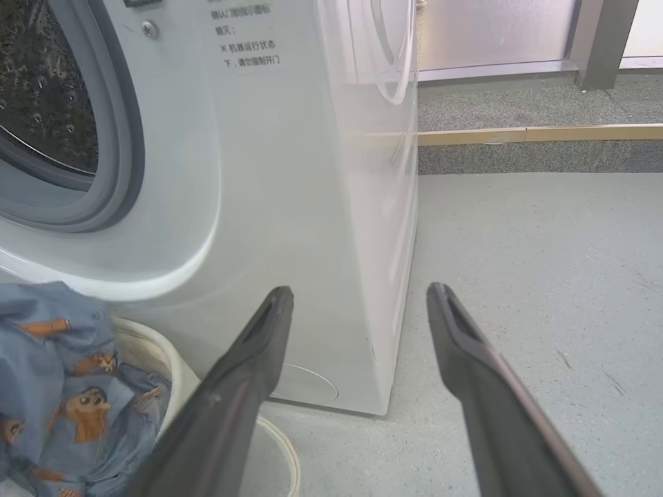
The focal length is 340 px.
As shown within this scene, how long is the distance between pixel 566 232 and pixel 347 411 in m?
0.545

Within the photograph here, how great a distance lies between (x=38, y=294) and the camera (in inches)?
11.16

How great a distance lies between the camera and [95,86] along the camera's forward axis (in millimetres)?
215

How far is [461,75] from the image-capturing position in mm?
913

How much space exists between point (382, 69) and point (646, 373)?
0.520 metres

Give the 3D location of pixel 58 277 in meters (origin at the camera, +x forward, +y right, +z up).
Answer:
(0.393, -0.305, -0.033)

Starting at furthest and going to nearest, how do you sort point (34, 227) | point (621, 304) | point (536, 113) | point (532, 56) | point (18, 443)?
1. point (532, 56)
2. point (536, 113)
3. point (621, 304)
4. point (34, 227)
5. point (18, 443)

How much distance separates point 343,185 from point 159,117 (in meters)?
0.127

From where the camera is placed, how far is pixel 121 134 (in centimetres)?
23.8

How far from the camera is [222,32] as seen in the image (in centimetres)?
15.8

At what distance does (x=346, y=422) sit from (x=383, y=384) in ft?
0.345

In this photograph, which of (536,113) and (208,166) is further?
(536,113)

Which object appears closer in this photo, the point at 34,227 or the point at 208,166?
the point at 208,166

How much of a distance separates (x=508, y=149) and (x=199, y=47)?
31.27 inches

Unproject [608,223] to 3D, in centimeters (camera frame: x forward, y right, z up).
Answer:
(63.4, 56.2, 5.0)

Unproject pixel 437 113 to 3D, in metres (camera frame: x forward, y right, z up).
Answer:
(0.859, 0.275, 0.352)

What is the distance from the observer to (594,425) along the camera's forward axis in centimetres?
38.4

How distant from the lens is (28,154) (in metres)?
0.371

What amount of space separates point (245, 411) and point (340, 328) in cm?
23.3

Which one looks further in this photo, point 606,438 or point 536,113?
point 536,113

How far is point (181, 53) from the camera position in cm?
18.6

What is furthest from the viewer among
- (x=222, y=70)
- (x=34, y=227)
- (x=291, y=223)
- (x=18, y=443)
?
(x=34, y=227)

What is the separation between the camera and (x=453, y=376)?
0.265 ft
